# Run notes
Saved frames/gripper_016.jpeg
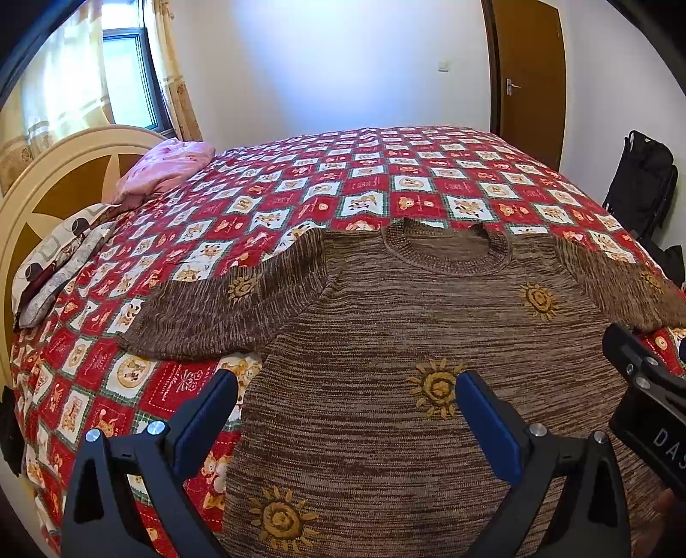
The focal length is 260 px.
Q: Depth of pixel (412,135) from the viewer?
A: About 83.0 cm
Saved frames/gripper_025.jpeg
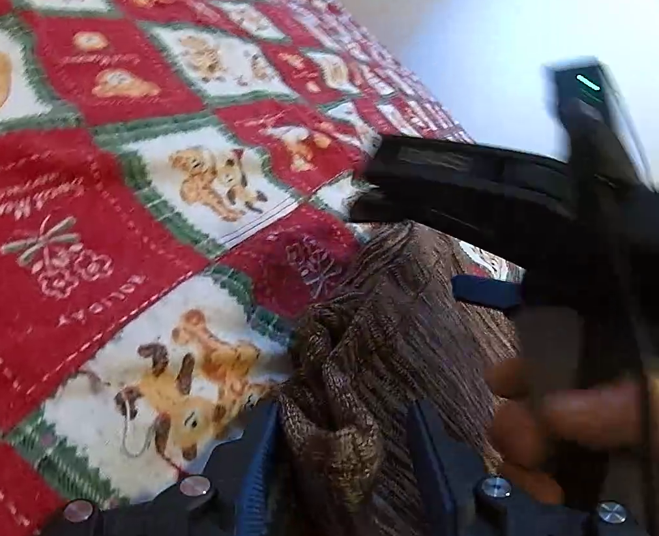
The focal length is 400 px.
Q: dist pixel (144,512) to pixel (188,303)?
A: About 7.8 cm
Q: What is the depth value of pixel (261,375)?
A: About 13.9 cm
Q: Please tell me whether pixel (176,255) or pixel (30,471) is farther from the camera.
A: Pixel (176,255)
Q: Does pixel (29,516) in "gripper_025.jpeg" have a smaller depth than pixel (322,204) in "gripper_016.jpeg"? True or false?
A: True
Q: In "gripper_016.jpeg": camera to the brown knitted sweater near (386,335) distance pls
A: About 22.3 cm
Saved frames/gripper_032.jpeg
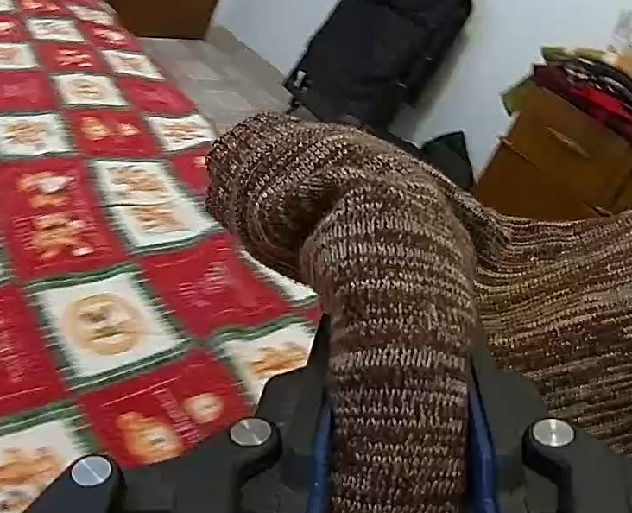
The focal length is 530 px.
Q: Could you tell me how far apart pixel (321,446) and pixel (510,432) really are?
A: About 3.2 cm
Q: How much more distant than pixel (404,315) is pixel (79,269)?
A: About 25.5 cm
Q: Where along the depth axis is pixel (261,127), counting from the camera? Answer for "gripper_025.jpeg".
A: About 24.7 cm
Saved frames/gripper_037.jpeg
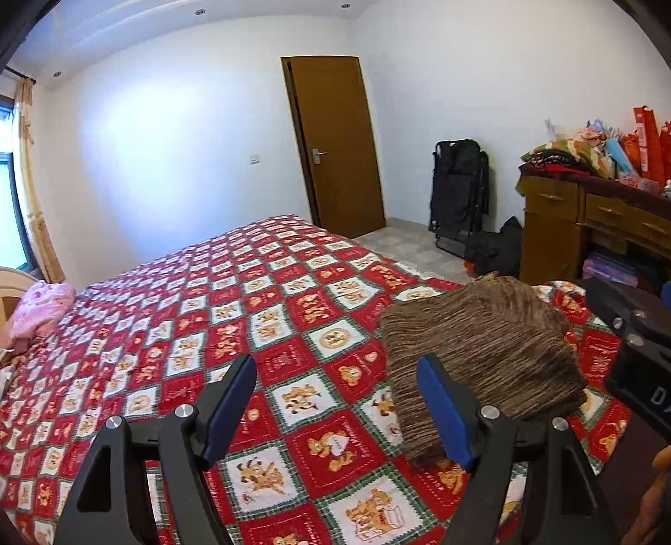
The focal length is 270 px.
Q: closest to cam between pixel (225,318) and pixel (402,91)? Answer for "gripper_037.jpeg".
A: Pixel (225,318)
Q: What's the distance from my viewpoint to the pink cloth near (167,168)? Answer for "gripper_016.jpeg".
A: About 91.8 cm
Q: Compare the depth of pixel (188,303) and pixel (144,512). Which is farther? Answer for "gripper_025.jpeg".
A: Pixel (188,303)
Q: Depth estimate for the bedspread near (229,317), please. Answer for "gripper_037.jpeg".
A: About 55.2 cm
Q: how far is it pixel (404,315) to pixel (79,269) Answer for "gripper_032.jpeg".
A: About 31.5 cm
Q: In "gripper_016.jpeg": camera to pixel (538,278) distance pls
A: About 25.1 cm
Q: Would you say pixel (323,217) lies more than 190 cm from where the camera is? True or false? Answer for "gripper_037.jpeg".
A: True
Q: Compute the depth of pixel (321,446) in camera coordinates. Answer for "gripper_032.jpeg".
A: About 8.4 cm
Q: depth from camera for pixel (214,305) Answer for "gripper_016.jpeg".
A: About 29.3 cm
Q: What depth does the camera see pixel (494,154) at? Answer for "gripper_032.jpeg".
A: About 118.6 cm
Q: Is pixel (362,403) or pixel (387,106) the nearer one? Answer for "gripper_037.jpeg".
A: Pixel (362,403)
